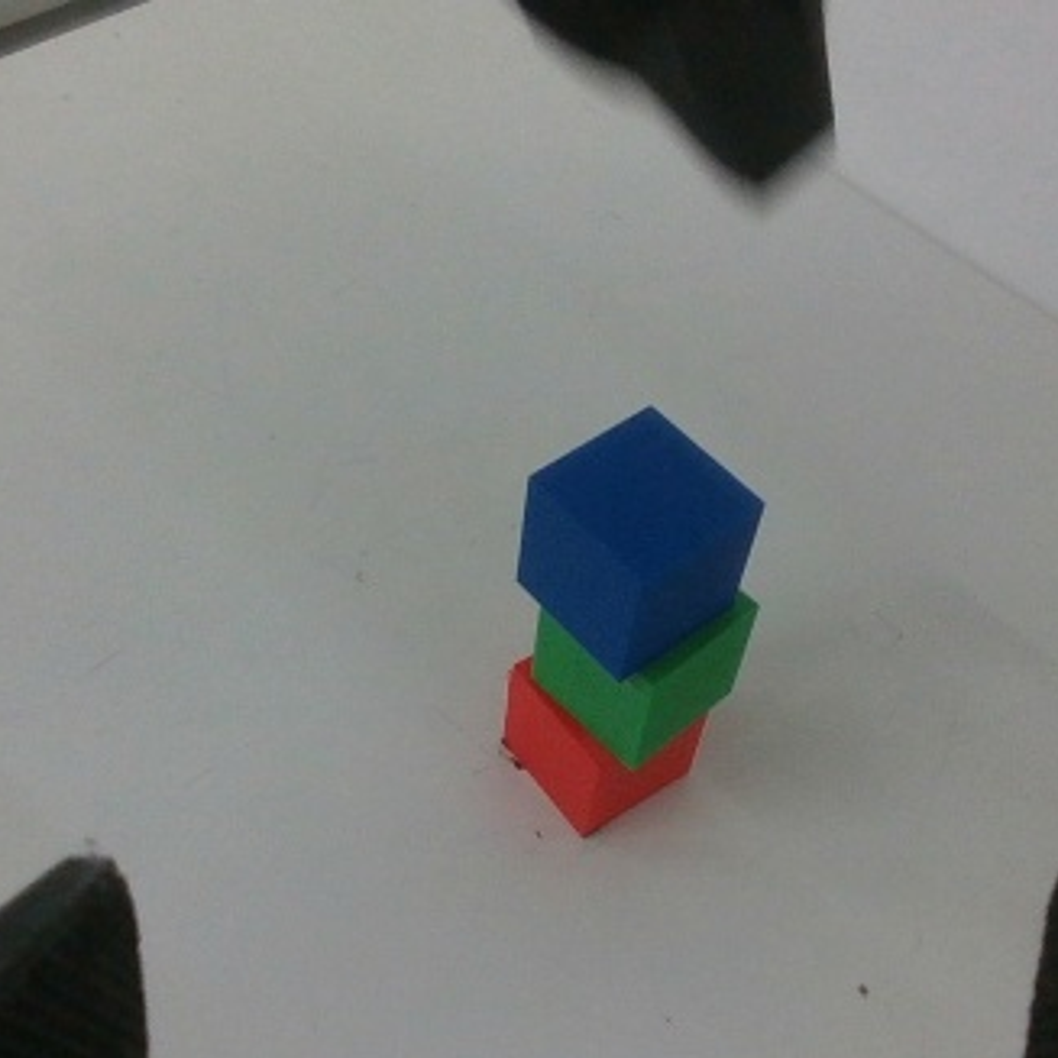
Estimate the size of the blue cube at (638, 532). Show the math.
Actual span ≈ 6.7 cm
Opposite edges: (558, 617), (710, 458)
Span in pixels = √((710 − 558)² + (617 − 458)²) = 220 px
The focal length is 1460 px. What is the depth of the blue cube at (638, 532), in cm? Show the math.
Depth = focal length × actual span ÷ span in pixels = 1460 × 6.7 ÷ 220 = 44.5 cm
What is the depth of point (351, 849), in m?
0.514
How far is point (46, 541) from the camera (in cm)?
58.3
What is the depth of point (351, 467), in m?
0.623
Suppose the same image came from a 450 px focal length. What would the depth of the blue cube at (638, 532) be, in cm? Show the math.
Depth = focal length × actual span ÷ span in pixels = 450 × 6.7 ÷ 220 = 13.7 cm
